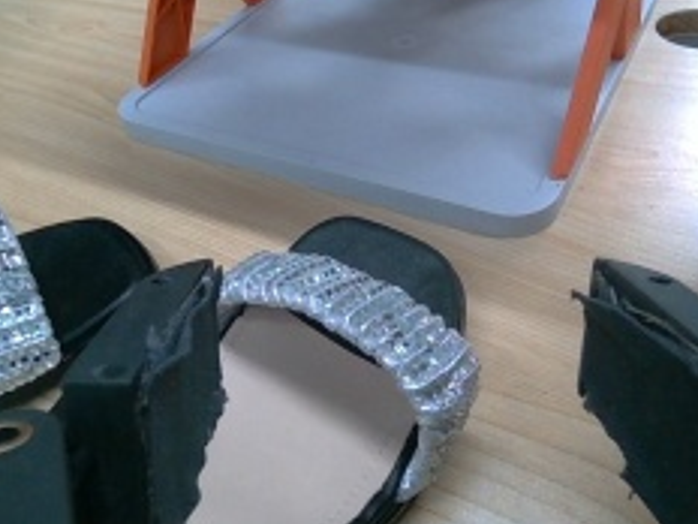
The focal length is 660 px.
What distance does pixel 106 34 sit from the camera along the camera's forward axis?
1.487 feet

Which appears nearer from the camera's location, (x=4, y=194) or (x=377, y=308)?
(x=377, y=308)

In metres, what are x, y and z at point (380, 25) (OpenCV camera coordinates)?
(0.019, -0.144, 0.398)

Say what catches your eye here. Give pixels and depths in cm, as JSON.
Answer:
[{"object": "sparkly strap", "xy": [356, 305], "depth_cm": 18.8}]

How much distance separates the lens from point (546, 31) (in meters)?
0.370

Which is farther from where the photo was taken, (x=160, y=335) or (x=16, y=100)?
(x=16, y=100)

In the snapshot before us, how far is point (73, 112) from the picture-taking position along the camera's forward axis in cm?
38.2

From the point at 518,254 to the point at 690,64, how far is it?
0.576ft

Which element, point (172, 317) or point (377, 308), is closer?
point (172, 317)

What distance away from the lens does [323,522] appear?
173 millimetres

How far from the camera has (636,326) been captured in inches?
3.32

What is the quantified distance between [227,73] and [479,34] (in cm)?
14.7

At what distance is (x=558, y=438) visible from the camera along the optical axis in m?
0.205

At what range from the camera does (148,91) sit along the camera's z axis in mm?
367

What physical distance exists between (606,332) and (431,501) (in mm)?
120

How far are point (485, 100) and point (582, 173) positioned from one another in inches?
2.53

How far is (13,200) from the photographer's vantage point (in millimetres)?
326

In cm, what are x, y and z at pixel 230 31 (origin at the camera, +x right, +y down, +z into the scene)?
(-7.5, -14.5, 41.2)
